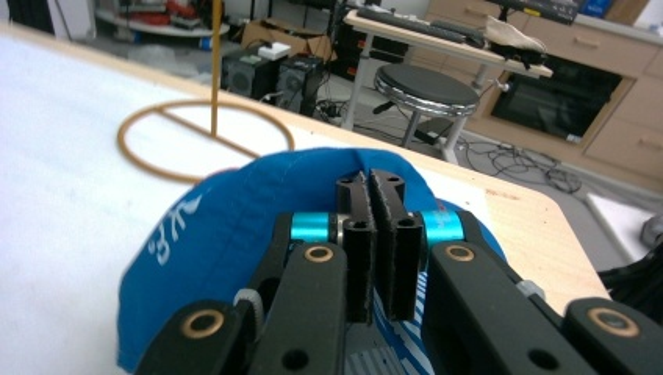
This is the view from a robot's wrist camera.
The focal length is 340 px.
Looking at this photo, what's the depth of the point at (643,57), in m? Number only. 1.95
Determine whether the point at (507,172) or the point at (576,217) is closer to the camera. point at (576,217)
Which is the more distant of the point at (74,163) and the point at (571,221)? point at (571,221)
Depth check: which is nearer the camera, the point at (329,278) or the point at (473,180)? point at (329,278)
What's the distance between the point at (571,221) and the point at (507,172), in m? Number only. 0.44
